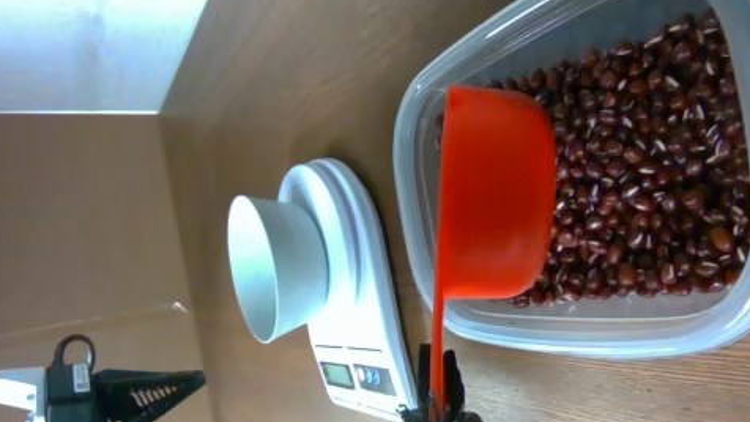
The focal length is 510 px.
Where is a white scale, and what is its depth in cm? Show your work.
Location: (355, 331)
Edges: (318, 159), (374, 414)
Apparent size = √((374 − 318)² + (414 − 159)²) = 261 px
True size ≈ 22.0 cm
Distance from the camera = focal length × true size ÷ apparent size = 510 × 22.0 ÷ 261 = 43.0 cm
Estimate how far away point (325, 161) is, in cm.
42.4
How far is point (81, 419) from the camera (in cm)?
34.3
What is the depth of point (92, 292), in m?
1.020
